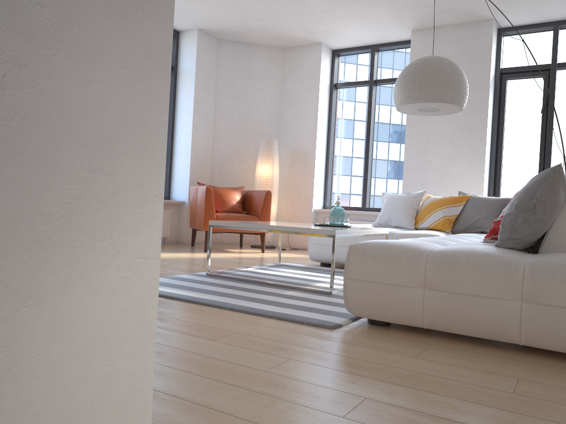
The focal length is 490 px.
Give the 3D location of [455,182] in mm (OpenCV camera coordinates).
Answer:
(2135, -367, 6078)

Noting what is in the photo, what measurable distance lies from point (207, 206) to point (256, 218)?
2.14ft

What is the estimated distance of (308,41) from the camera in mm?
7036

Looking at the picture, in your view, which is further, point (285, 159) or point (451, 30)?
point (285, 159)

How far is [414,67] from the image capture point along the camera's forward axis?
3902 mm

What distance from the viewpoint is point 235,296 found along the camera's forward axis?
3.00 m

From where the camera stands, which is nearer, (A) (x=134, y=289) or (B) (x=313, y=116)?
(A) (x=134, y=289)

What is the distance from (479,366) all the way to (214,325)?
1.16 meters

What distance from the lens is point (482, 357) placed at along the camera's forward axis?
203 cm

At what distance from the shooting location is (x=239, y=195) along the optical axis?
254 inches

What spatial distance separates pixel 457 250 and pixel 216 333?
1.17m

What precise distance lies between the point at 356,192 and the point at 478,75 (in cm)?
228

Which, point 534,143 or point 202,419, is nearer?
point 202,419

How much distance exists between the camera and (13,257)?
23.4 inches

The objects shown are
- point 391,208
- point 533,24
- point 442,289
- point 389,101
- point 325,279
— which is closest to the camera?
point 442,289

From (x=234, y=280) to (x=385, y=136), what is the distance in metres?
4.17

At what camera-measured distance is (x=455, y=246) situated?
7.91 feet

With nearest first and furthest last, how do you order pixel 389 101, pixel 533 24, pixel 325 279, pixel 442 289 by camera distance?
pixel 442 289 < pixel 325 279 < pixel 533 24 < pixel 389 101

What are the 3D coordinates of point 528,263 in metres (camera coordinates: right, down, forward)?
(1.05, 0.22, 2.10)

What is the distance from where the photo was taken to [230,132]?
724 centimetres

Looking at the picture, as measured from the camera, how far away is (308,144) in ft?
23.5

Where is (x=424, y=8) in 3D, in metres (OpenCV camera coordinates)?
(1.65, -2.38, 5.72)

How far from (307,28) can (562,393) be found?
5.81 m
